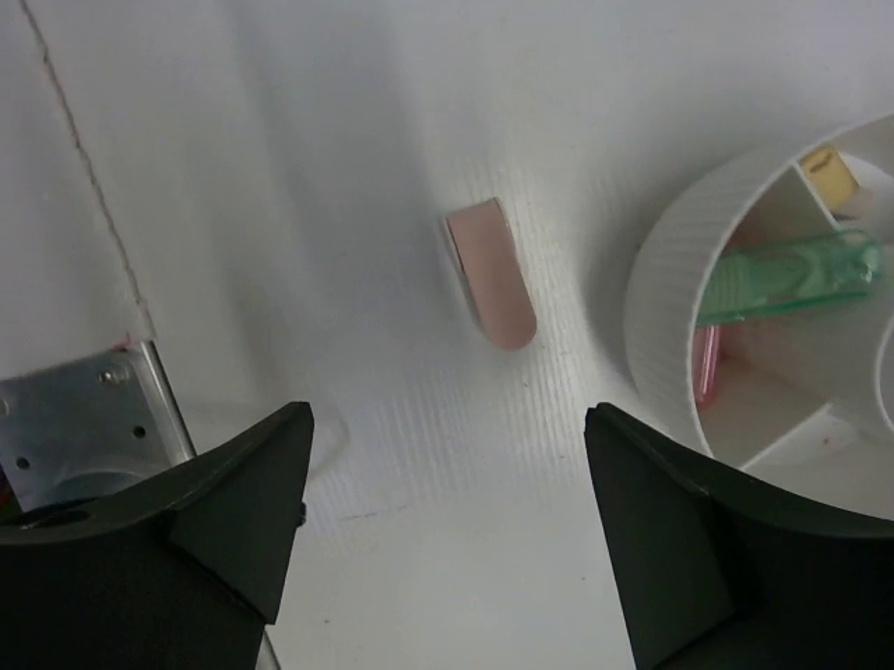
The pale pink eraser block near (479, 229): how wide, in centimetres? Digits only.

2.2

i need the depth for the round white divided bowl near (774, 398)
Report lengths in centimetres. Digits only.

19.7

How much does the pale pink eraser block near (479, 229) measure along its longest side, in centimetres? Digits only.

6.2

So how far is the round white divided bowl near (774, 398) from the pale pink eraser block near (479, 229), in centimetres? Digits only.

12.9

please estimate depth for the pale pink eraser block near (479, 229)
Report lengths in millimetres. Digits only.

230

